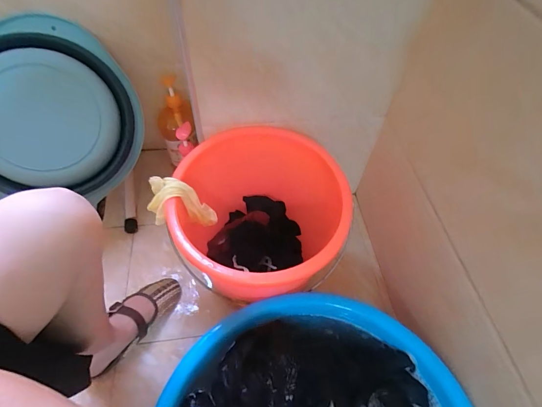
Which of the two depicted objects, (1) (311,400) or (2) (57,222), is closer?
(2) (57,222)

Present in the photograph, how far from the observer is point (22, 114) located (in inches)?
25.22

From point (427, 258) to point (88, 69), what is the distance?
2.631 feet

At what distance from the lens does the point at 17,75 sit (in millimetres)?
632

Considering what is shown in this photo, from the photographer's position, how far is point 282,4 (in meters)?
0.599

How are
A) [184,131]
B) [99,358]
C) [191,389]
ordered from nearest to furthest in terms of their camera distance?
1. [191,389]
2. [99,358]
3. [184,131]

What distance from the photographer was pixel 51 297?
1.147 feet

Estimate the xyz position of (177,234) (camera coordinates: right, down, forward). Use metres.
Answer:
(-0.143, 0.048, 0.497)

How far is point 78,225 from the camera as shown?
0.344 meters

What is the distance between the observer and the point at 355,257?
792 mm

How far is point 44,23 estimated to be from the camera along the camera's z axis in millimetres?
665

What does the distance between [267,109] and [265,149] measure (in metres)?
0.091

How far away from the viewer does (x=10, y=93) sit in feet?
2.068

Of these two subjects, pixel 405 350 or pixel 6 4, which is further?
pixel 6 4

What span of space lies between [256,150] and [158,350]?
46.8 centimetres

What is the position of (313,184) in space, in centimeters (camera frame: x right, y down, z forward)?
(9.1, -4.1, 69.0)

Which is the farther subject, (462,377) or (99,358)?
(99,358)

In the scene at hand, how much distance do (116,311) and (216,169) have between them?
359 millimetres

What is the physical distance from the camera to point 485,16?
1.600 feet

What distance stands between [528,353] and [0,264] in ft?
2.004

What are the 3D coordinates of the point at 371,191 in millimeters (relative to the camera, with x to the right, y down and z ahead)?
(270, -34, 870)

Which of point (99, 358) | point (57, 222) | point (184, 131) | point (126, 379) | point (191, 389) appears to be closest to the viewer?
point (57, 222)

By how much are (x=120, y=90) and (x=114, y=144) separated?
0.116 metres
